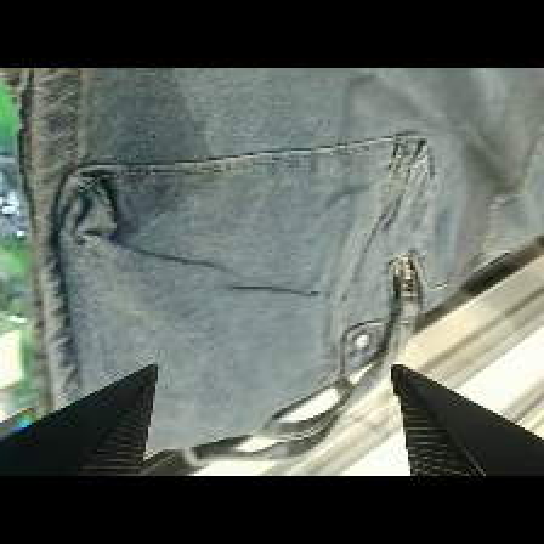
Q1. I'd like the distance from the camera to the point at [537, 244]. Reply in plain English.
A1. Looks like 41.7 cm.

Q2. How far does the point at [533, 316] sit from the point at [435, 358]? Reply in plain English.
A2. Just about 10.9 cm.

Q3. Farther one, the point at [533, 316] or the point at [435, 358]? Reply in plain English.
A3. It's the point at [533, 316].

